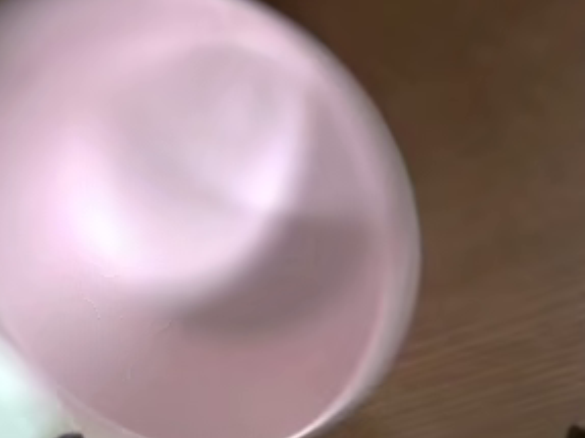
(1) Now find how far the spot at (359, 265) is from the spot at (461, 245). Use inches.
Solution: Straight-line distance, the spot at (461, 245) to the spot at (359, 265): 1.2 in.
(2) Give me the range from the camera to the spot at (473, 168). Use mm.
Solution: The depth of the spot at (473, 168) is 173 mm.
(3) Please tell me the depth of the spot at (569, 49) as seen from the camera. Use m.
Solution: From the viewpoint of this photo, the spot at (569, 49) is 0.159 m away.
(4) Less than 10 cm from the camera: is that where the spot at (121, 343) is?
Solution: no
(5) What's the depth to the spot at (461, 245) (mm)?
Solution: The distance between the lens and the spot at (461, 245) is 180 mm.
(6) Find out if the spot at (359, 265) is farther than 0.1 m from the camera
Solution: yes
